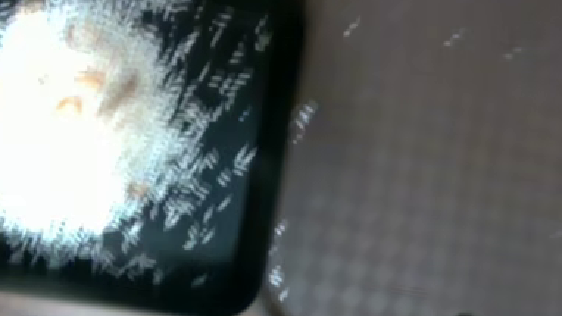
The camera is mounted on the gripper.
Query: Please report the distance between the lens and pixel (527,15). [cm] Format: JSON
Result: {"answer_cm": 34.7}
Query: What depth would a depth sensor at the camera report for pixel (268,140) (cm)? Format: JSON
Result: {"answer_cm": 28.5}
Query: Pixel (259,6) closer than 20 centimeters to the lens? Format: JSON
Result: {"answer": false}
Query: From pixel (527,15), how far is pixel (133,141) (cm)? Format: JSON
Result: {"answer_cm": 28.1}
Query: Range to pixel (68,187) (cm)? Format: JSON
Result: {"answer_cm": 25.4}
